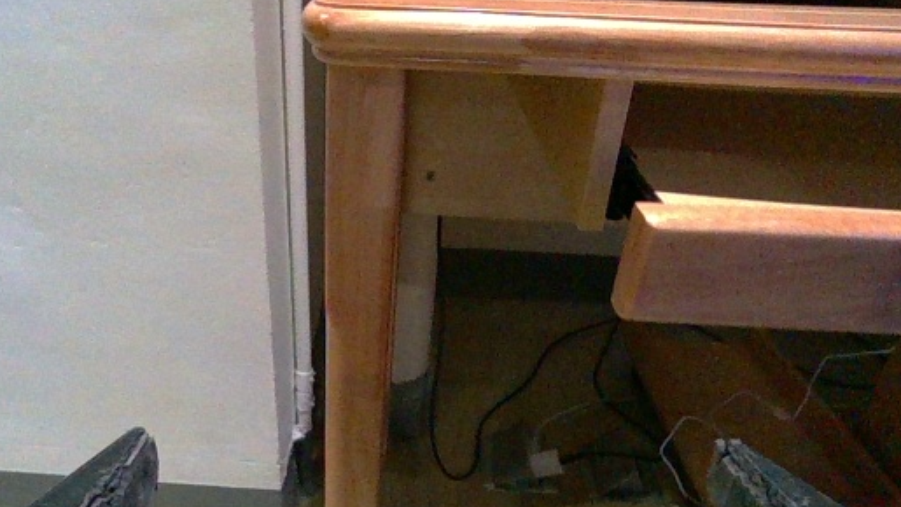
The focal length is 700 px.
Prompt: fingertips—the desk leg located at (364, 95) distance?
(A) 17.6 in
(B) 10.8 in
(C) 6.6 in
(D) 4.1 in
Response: (B)

